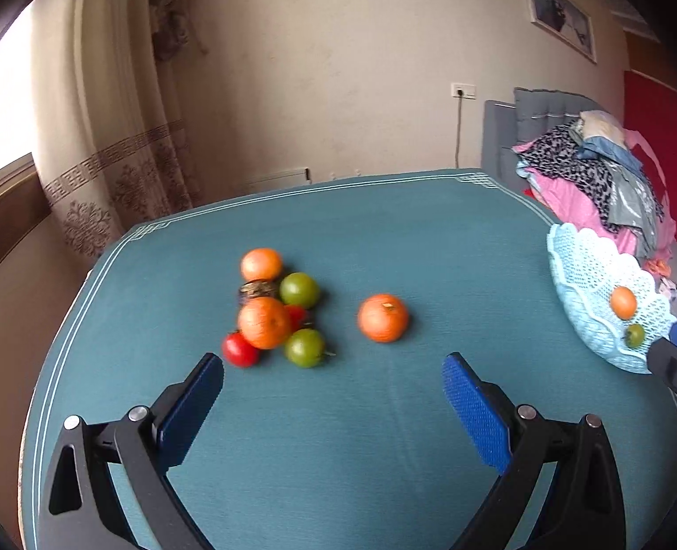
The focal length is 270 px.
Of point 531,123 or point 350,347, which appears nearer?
point 350,347

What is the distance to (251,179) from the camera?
4.350ft

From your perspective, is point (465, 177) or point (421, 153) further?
point (421, 153)

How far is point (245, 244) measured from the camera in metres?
0.339

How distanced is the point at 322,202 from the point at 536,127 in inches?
63.53

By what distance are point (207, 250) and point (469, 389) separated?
1.126 feet

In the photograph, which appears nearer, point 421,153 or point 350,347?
point 350,347

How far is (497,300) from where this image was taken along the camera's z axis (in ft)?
0.789

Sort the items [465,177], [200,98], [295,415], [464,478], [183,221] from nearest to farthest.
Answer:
1. [464,478]
2. [295,415]
3. [183,221]
4. [465,177]
5. [200,98]

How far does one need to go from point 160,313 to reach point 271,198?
0.280 m

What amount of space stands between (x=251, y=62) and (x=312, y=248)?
1.220 m

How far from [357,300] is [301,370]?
8.7cm

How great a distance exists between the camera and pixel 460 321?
22.8cm

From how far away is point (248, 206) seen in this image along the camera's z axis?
436 mm

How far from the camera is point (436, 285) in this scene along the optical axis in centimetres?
26.5

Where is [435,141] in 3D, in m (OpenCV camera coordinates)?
(0.570, -0.779, 1.385)

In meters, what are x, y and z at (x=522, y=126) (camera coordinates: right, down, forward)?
(1.126, -0.905, 1.190)

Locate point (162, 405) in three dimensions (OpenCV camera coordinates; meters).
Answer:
(-0.056, 0.042, 0.066)

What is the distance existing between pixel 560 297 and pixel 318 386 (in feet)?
0.740

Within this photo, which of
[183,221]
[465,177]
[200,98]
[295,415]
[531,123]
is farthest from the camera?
[531,123]

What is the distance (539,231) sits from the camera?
32.4cm

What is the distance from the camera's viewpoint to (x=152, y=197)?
27.80 inches

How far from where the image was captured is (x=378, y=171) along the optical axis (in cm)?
144.2
